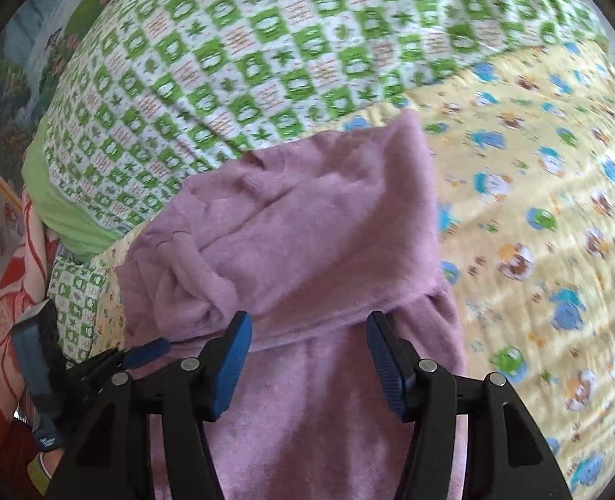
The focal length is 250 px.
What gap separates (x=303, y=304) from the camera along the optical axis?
8.61 inches

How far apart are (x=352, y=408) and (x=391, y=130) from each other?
249 mm

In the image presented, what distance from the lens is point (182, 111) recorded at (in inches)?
11.13

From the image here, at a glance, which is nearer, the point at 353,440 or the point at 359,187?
the point at 353,440

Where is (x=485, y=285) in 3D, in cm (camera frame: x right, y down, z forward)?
(13.1, 2.6, 15.1)

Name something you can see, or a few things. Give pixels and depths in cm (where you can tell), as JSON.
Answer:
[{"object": "mauve sweater", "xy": [310, 235], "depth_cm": 24.2}, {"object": "yellow sheet", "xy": [535, 185]}]

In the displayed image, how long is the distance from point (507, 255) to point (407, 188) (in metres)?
0.098

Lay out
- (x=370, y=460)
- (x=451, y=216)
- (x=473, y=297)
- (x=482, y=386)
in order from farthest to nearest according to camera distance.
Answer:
(x=451, y=216)
(x=473, y=297)
(x=370, y=460)
(x=482, y=386)

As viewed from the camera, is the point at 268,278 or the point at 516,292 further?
the point at 268,278

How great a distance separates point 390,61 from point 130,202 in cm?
51.9

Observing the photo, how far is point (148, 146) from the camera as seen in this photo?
32.4cm

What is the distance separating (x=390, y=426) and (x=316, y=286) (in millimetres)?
132

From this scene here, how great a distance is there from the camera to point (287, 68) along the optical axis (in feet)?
0.833

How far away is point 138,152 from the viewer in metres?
0.332

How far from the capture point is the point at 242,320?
0.343 feet

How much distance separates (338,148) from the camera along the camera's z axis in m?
0.261

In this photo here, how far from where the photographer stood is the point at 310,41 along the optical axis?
0.226 meters

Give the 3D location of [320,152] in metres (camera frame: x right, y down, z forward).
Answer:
(0.015, -0.114, 0.279)
